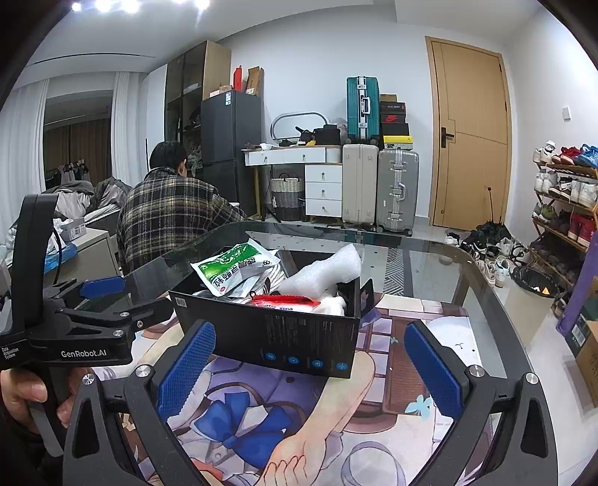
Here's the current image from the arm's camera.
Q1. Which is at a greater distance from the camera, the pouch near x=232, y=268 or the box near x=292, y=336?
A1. The pouch

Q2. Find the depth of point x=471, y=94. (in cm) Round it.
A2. 141 centimeters

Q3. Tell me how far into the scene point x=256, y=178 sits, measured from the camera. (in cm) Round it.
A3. 229 centimeters

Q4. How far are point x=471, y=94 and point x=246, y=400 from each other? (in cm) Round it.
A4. 276 centimeters

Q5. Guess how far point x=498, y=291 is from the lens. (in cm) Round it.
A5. 102 centimeters

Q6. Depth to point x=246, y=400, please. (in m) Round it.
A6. 0.16 meters

